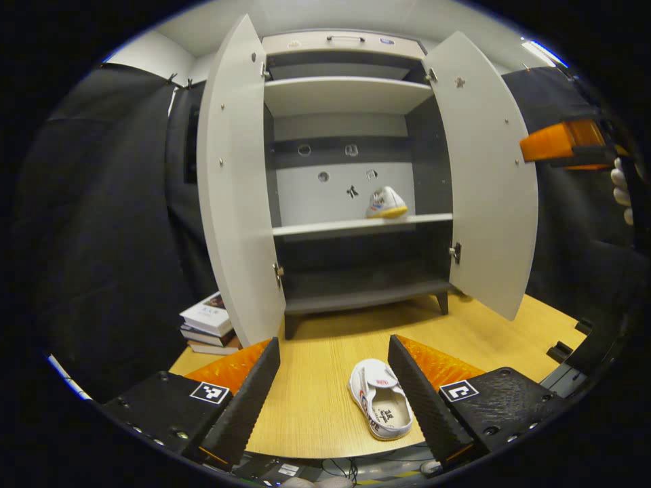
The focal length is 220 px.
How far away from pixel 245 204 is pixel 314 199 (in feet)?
1.523

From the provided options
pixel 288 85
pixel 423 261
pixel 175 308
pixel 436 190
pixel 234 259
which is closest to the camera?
pixel 234 259

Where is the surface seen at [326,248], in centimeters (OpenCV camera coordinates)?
(0.3, 1.8, 79.0)

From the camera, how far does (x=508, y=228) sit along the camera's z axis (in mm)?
305

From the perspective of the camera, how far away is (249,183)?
0.358 metres

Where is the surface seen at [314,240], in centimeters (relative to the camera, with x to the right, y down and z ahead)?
(-3.8, -1.5, 78.1)

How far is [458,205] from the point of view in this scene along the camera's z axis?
0.473 meters

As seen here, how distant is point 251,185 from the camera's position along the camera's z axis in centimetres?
36.9

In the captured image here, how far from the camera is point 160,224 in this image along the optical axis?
82.0 cm

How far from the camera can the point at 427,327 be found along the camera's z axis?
0.505 m

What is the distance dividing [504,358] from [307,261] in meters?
0.732

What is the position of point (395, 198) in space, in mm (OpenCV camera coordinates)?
(165, -123, 490)

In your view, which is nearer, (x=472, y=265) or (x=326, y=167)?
(x=472, y=265)

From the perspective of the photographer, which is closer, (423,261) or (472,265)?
(472,265)

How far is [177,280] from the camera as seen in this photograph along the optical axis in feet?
2.945

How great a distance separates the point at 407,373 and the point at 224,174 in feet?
0.999

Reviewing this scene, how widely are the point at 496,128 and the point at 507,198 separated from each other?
0.549ft

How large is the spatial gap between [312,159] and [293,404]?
0.823 metres

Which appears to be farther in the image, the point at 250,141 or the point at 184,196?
the point at 184,196

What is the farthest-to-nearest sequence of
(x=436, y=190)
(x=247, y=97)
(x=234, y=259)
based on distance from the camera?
1. (x=436, y=190)
2. (x=247, y=97)
3. (x=234, y=259)

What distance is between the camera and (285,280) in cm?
67.7

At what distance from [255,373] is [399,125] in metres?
0.941

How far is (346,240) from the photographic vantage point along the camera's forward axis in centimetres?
78.9
